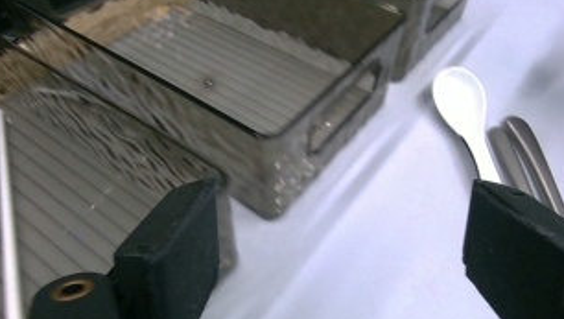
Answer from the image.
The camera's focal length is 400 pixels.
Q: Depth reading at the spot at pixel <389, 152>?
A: 29.3 cm.
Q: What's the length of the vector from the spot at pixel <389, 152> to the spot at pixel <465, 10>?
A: 23.0 cm.
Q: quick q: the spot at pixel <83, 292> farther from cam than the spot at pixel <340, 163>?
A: No.
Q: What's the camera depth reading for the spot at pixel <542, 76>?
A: 35.1 cm.
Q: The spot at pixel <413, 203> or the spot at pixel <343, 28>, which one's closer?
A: The spot at pixel <413, 203>.
